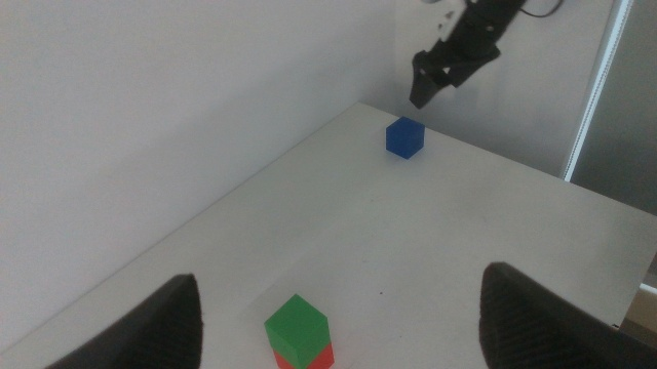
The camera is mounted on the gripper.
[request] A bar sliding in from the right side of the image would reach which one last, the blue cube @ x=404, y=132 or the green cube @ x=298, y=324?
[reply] the green cube
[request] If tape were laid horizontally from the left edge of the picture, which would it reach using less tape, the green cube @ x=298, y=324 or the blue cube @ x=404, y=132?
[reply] the green cube
